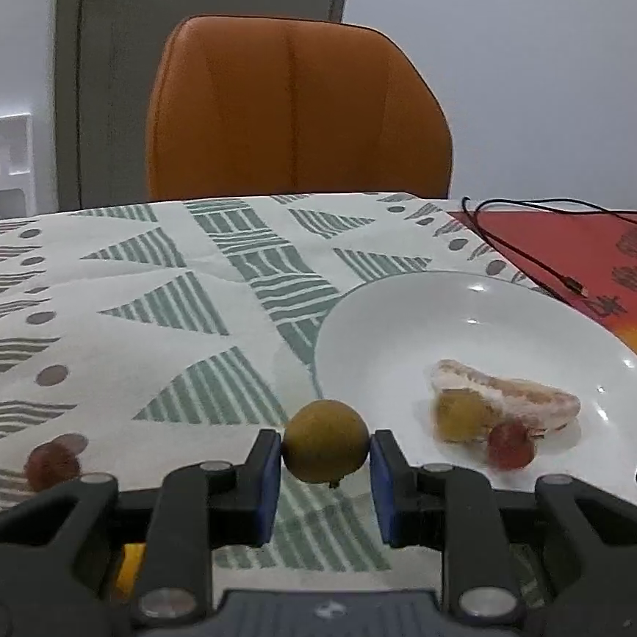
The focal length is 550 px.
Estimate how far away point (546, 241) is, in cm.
54.7
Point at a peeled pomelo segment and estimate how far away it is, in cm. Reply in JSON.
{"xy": [519, 392], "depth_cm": 27.8}
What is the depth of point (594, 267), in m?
0.51
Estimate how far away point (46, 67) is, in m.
1.30
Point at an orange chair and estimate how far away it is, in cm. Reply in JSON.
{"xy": [298, 110], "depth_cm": 75.6}
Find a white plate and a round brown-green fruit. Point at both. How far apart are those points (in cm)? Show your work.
White plate: pixel (408, 307), depth ≈ 32.6 cm
Round brown-green fruit: pixel (324, 440), depth ≈ 13.9 cm
Gap in the image plane ≈ 6.1 cm
Depth gap = 32.6 - 13.9 = 18.7 cm
Straight-line distance = √(gap in the image plane² + depth gap²) = √(6.1² + 18.7²) = 19.7 cm
